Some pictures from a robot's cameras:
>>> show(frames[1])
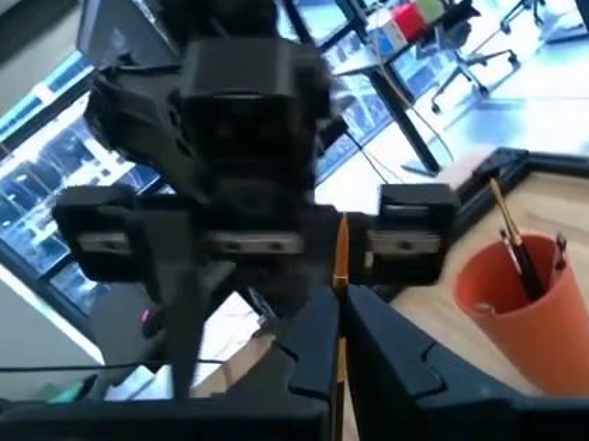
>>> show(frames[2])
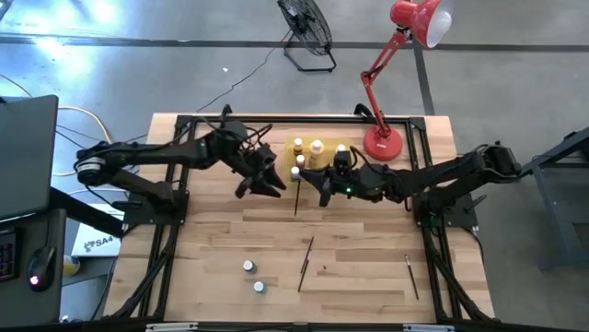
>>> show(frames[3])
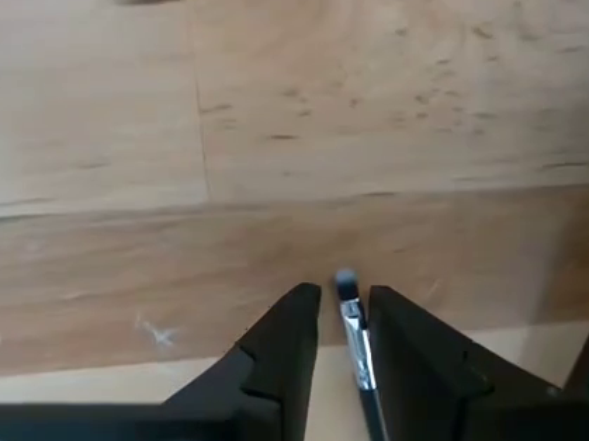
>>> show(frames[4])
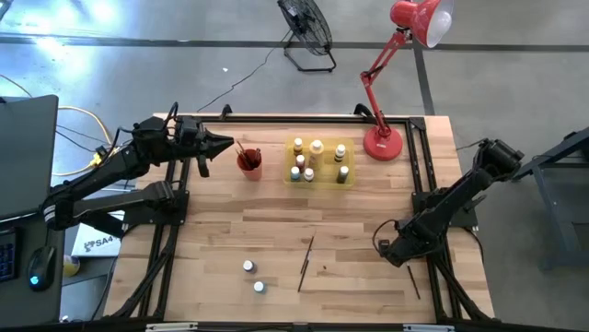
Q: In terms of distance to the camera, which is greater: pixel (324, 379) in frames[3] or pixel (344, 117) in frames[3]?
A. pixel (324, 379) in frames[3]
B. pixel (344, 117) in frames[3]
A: A
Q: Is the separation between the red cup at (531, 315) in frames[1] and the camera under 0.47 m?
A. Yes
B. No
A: A
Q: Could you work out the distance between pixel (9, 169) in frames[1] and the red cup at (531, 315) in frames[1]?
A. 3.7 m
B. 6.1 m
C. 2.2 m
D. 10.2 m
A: A
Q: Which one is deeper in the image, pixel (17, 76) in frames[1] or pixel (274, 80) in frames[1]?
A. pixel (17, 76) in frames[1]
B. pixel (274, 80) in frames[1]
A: A
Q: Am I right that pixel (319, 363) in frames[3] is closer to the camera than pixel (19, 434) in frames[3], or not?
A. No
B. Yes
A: A
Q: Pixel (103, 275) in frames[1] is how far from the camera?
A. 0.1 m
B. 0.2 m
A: B
